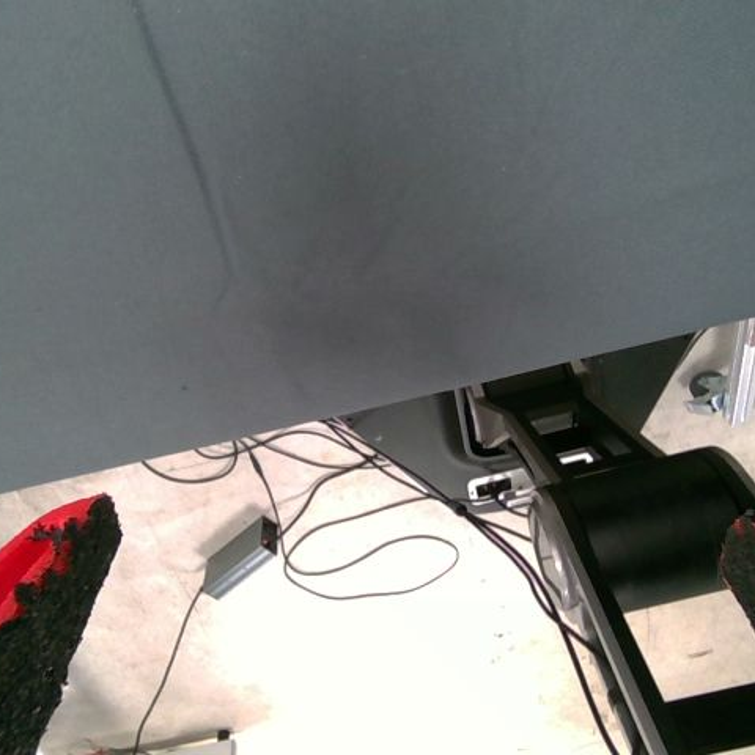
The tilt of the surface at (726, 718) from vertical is 6°.
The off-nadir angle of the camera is 32°.
